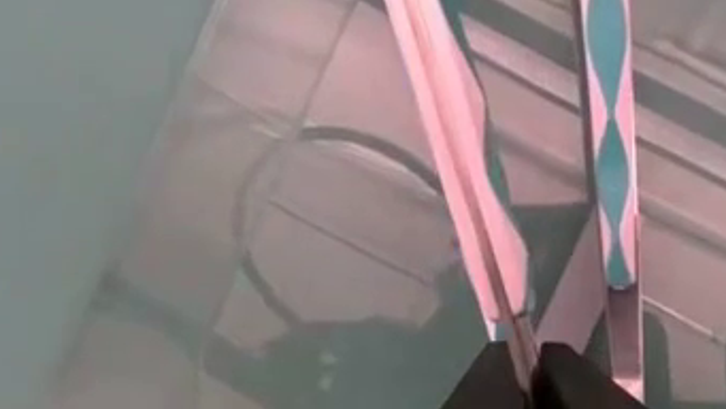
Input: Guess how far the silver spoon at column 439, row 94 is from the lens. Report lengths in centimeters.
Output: Roughly 13.6 centimeters
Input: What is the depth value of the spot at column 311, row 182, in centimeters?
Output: Roughly 14.3 centimeters
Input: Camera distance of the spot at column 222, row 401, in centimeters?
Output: Roughly 14.4 centimeters
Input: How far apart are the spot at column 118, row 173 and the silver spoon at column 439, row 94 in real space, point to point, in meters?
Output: Roughly 0.070 meters
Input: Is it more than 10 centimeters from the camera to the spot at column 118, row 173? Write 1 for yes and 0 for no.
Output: 1
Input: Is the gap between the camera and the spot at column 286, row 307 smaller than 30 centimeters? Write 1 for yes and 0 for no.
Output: 1
